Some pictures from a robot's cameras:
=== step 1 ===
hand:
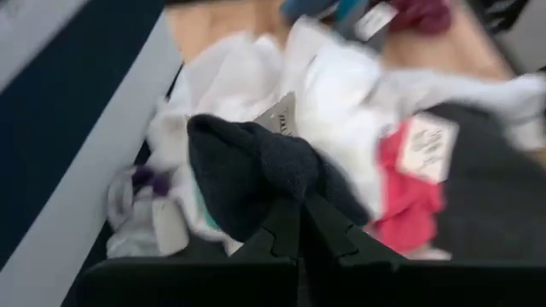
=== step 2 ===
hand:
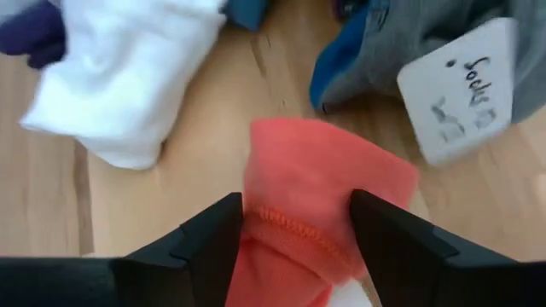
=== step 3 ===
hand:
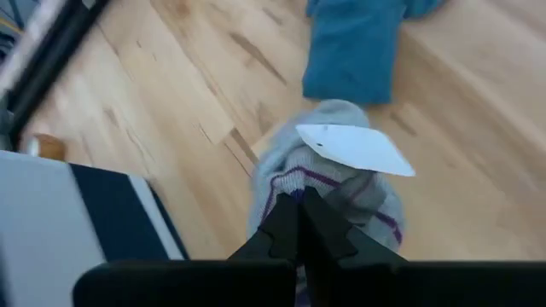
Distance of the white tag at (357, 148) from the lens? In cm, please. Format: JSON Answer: {"result_cm": 12.2}
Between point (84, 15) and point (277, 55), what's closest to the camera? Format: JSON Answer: {"result": "point (277, 55)"}
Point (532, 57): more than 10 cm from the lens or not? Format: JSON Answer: {"result": true}
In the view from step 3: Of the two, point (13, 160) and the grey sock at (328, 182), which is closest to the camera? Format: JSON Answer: {"result": "grey sock at (328, 182)"}
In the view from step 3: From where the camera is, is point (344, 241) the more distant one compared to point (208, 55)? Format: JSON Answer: {"result": false}
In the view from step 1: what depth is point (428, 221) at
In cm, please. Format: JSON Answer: {"result_cm": 20.3}
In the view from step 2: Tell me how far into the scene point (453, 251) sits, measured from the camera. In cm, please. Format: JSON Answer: {"result_cm": 6.0}
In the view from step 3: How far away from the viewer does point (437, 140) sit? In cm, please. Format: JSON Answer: {"result_cm": 21.0}
